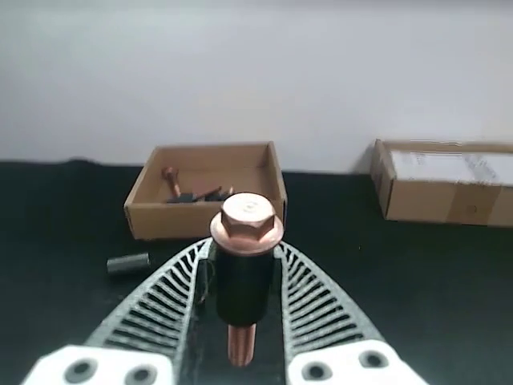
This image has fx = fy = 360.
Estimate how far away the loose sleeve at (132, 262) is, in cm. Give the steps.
Real size ≈ 3.7 cm
Edge pixels: (107, 268), (149, 259)
Size in the image = √((149 − 107)² + (268 − 259)²) = 43 px
Distance = focal length × real size ÷ size in the image = 360 × 3.7 ÷ 43 = 31.0 cm
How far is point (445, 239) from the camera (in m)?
0.36
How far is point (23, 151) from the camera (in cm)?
53.1
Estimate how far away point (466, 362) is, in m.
0.25
